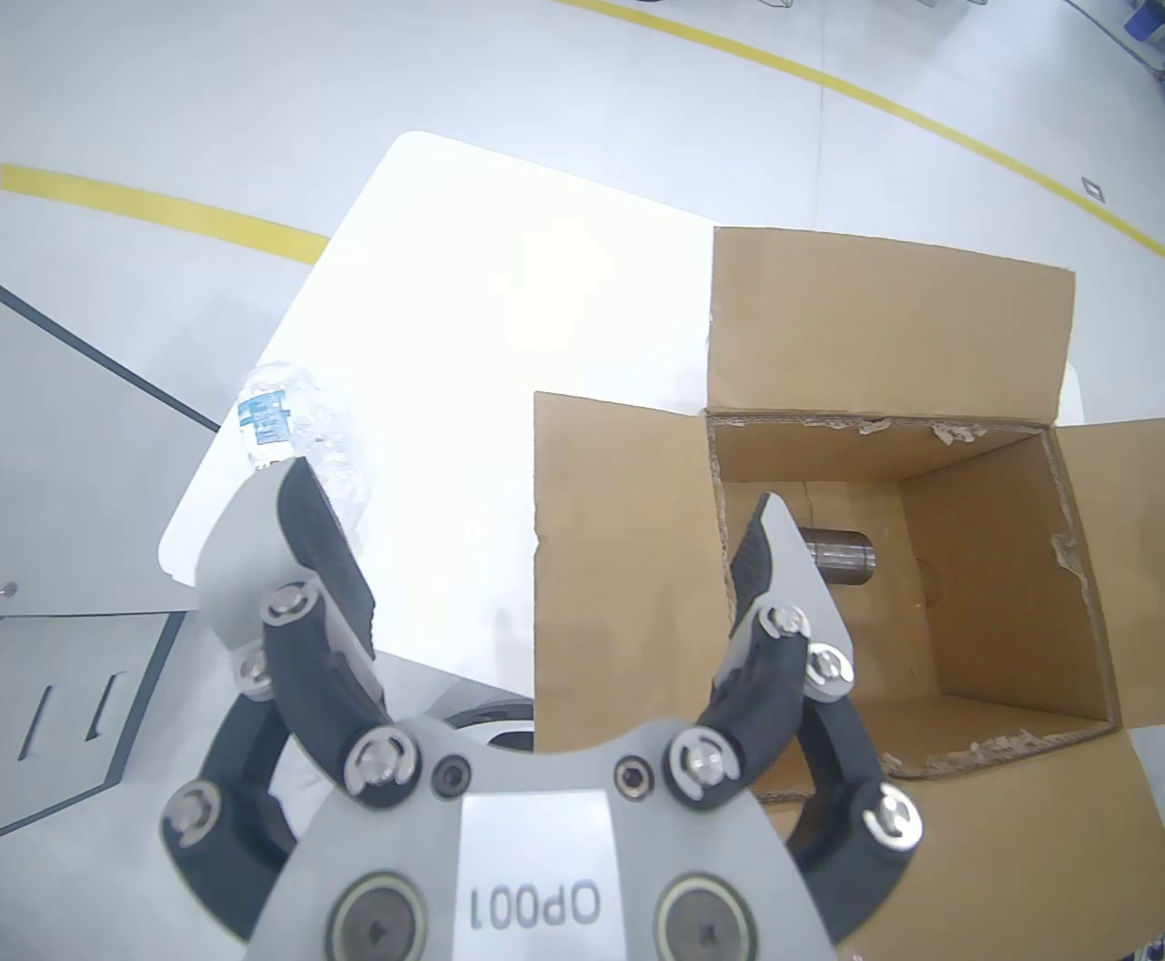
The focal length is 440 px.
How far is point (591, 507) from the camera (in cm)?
25.3
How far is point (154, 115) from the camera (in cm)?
125.8
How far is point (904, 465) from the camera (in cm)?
41.5
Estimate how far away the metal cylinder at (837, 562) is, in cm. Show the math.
Actual size ≈ 5.1 cm
Opposite edges: (837, 530), (837, 584)
Apparent size = 584 - 530 = 54 px
Depth = focal length · actual size / apparent size = 440 · 5.1 / 54 = 41.6 cm
